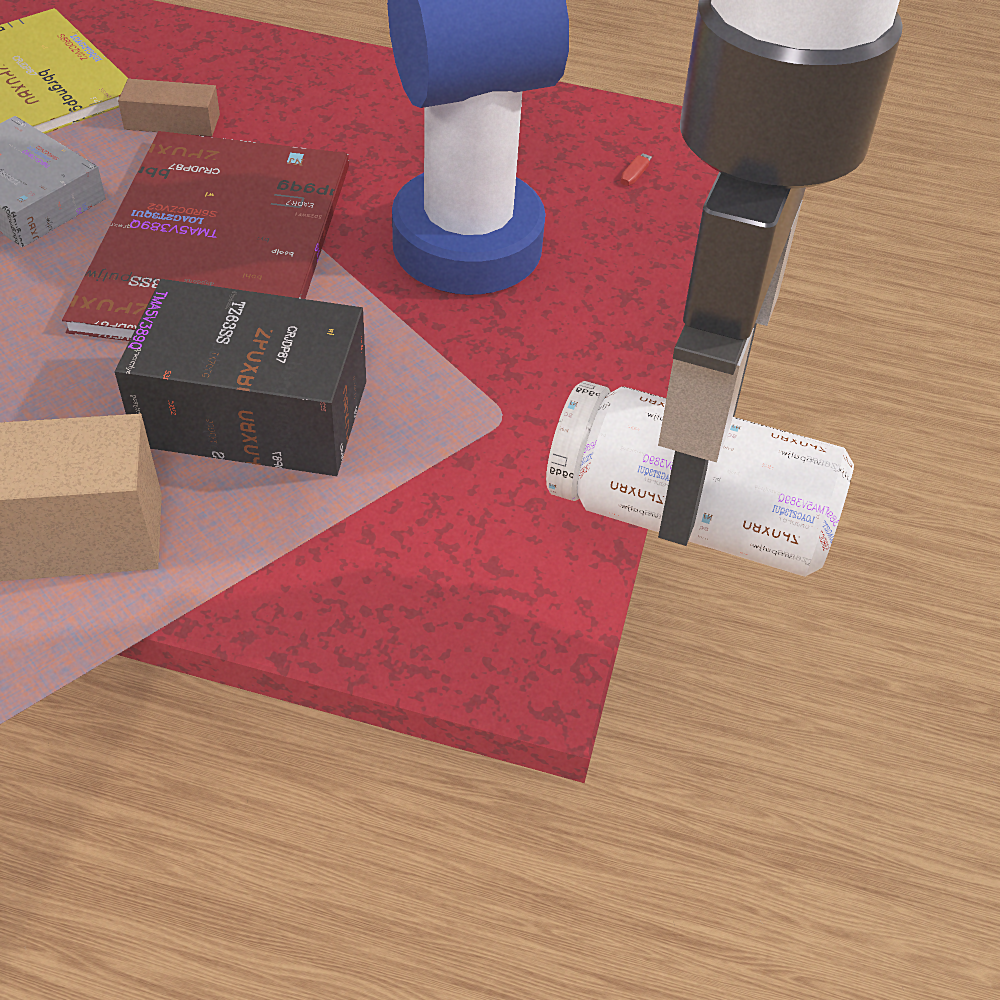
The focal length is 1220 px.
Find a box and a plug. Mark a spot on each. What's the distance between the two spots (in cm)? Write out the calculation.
Box: at (169, 107), depth ~ 86.5 cm
Plug: at (635, 169), depth ~ 87.3 cm
Gap in the image plane ~ 33.4 cm
Depth gap = 87.3 - 86.5 = 0.8 cm
Distance = sqrt(gap in the image plane**2 + depth gap**2) = sqrt(33.4**2 + 0.8**2) = 33.4 cm
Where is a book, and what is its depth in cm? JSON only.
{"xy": [210, 226], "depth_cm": 80.2}
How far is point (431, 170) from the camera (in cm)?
75.1
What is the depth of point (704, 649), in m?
1.373
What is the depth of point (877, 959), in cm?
116.2
